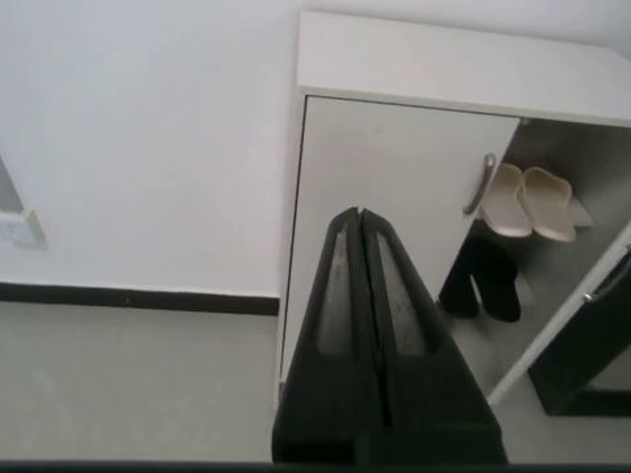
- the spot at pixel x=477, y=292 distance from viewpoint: 875mm
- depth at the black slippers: 871mm
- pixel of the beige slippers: x=537, y=199
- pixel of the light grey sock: not in frame
